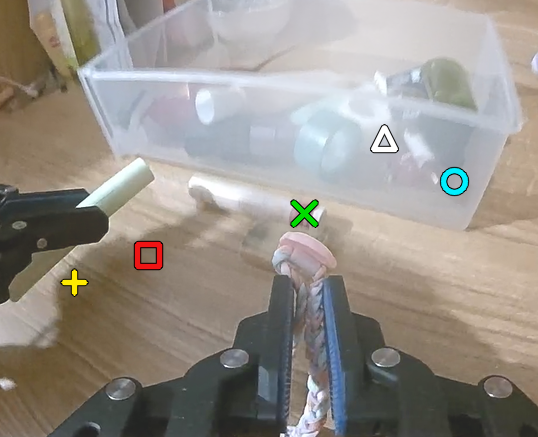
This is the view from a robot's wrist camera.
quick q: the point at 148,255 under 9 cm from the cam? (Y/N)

N

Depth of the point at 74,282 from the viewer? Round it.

19 cm

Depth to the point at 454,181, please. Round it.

16 cm

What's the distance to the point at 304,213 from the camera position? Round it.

19 cm

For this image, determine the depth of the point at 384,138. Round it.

16 cm

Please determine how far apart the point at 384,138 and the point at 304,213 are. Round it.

6 cm

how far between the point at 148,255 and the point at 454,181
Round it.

17 cm

